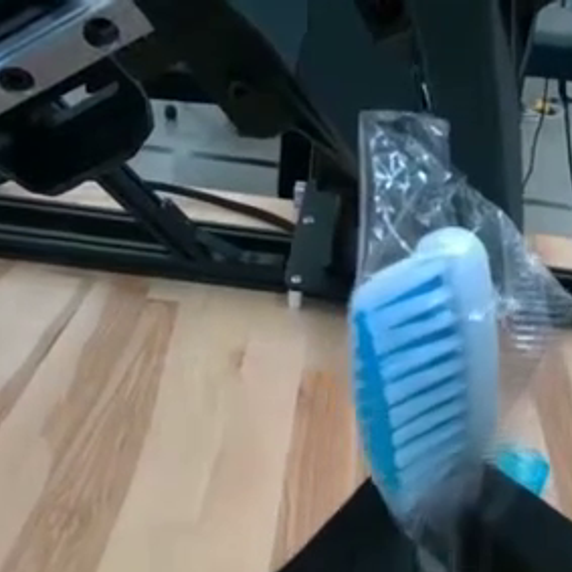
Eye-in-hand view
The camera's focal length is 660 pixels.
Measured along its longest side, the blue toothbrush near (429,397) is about 1.3 in.
